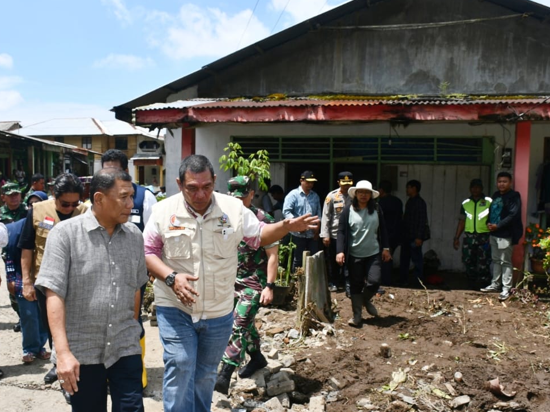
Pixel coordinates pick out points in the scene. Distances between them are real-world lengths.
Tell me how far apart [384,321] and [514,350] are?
1541 mm

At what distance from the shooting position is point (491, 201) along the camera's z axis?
316 inches

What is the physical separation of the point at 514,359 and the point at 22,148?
1993 cm

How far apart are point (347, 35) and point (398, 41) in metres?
1.03

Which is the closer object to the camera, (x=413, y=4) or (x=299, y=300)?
(x=299, y=300)

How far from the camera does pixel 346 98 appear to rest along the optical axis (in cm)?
1033

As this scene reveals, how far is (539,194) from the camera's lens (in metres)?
9.52

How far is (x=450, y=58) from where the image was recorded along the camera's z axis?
10.7m

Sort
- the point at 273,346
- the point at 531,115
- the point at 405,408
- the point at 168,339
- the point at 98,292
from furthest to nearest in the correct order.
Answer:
the point at 531,115 > the point at 273,346 > the point at 405,408 > the point at 168,339 > the point at 98,292

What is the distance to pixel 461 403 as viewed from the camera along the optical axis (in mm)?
4461

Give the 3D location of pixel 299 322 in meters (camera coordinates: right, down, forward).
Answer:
(0.28, 1.35, 6.03)

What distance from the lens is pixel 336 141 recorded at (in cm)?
989

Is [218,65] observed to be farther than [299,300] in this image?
Yes

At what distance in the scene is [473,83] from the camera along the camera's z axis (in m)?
10.7

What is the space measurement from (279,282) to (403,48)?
20.4 ft

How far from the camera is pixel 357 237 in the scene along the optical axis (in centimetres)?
647

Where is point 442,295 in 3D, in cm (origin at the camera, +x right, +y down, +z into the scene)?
(246, 133, 785)

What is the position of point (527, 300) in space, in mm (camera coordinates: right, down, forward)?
(3521, 1321, 7497)

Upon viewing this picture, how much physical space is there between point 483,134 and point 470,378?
577 centimetres

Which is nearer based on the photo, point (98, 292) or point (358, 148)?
point (98, 292)

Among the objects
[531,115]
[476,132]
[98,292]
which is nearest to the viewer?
[98,292]

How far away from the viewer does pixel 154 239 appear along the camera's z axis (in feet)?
10.3

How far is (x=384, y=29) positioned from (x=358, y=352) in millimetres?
7544
